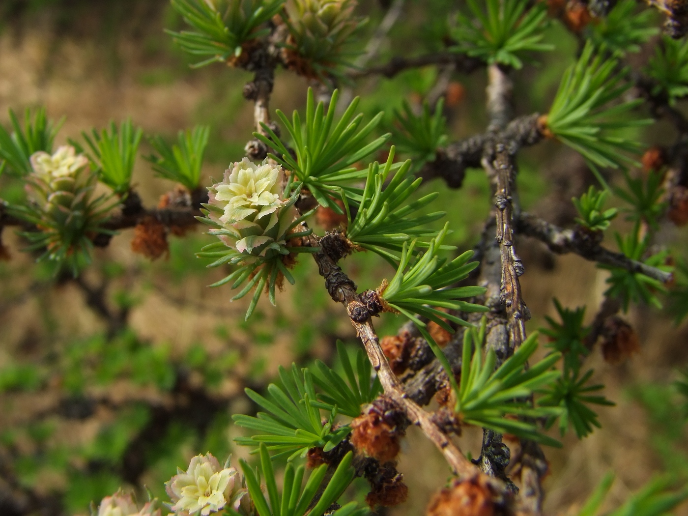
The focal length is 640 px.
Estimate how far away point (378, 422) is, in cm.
8.7
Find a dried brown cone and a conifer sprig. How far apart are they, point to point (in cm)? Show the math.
Dried brown cone: pixel (378, 430), depth: about 8.6 cm
Conifer sprig: pixel (307, 404), depth: about 9.4 cm
Gap in the image plane: about 1.0 cm
Depth gap = 9.4 - 8.6 = 0.8 cm
Total distance = sqrt(gap in the image plane^2 + depth gap^2) = sqrt(1.0^2 + 0.8^2) = 1.3 cm
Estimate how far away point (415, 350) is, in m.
0.11
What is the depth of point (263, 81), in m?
0.13
